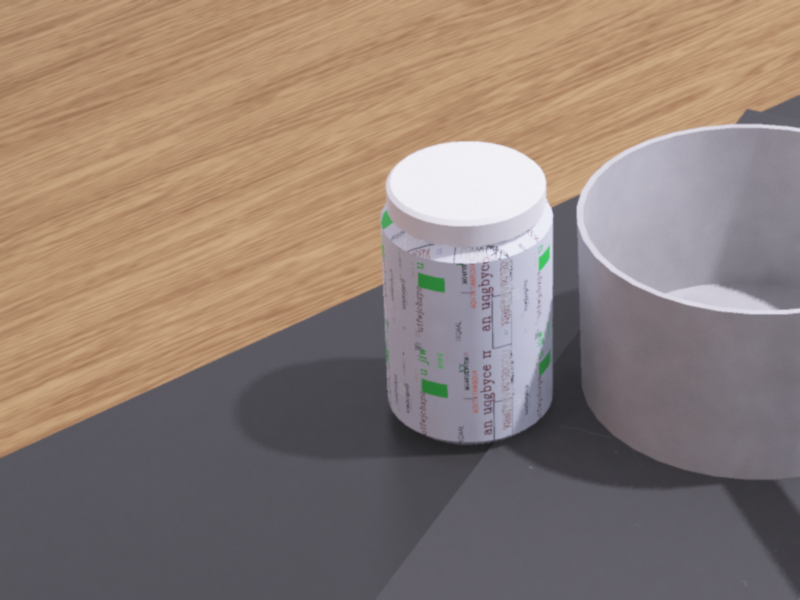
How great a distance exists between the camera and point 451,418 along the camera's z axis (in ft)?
4.22

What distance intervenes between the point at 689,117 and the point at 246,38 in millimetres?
567

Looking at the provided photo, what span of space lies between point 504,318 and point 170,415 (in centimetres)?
18.3

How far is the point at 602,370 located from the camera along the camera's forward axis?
4.235 feet

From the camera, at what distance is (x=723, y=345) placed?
4.032ft

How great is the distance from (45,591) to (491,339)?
23.5 centimetres

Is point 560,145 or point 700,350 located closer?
point 700,350

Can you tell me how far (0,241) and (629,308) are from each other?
1.78 metres

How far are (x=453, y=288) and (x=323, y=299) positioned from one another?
1.59 meters

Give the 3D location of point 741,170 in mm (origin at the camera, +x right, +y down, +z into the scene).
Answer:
(172, -65, 1367)

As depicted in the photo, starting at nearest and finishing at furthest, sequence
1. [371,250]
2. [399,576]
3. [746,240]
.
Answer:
[399,576], [746,240], [371,250]

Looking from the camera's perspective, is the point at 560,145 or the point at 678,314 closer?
the point at 678,314

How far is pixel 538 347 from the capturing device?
128.1cm

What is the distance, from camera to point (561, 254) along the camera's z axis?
1439 millimetres

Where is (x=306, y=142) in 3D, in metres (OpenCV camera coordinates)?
(-0.107, -0.180, 3.105)

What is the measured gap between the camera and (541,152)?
10.070ft

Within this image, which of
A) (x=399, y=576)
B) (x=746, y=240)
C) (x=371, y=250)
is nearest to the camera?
(x=399, y=576)

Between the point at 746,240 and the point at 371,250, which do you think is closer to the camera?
the point at 746,240

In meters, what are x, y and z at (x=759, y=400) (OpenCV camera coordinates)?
(0.165, 0.046, 1.243)

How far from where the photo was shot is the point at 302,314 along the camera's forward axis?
2811 millimetres

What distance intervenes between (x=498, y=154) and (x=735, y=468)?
184 mm

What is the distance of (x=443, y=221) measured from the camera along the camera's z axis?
4.035 ft

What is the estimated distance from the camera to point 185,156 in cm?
308.7
